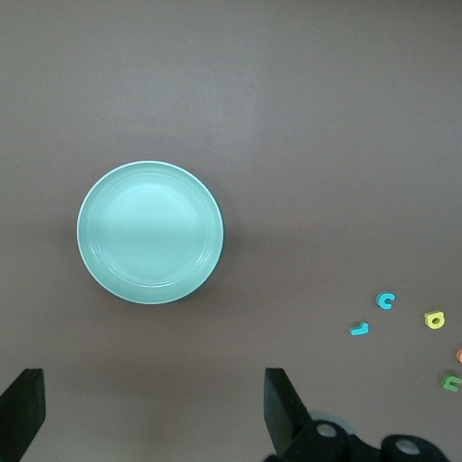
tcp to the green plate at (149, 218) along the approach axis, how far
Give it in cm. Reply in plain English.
Along where the gripper points, the separation between its tips and the green plate is 36.4 cm.
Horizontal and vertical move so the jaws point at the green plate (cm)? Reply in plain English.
To point right at the green plate, I need to shift 3.1 cm left and 5.3 cm up.
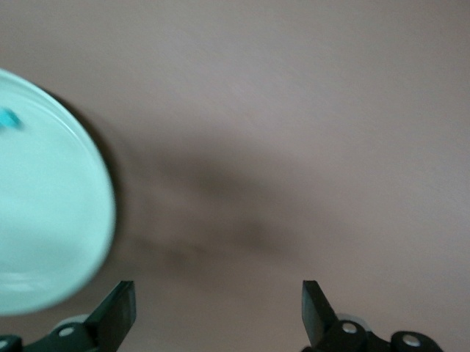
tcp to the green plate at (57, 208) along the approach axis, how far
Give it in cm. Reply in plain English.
Along where the gripper points, the separation between its tips and the green plate is 8.1 cm.
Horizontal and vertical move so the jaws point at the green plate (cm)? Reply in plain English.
To point right at the green plate, I need to shift 14.4 cm left and 3.0 cm up.
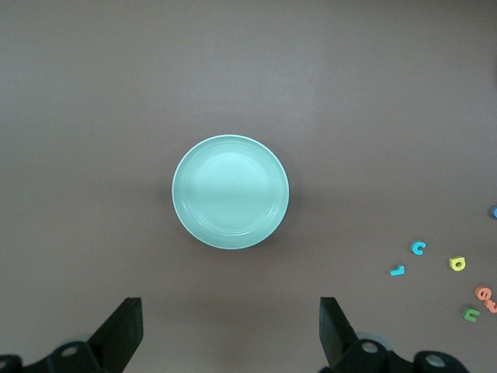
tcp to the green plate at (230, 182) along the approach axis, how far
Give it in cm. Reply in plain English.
Along where the gripper points, the separation between its tips and the green plate is 36.9 cm.
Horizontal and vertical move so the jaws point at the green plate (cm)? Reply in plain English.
To point right at the green plate, I need to shift 2.6 cm left and 4.3 cm up.
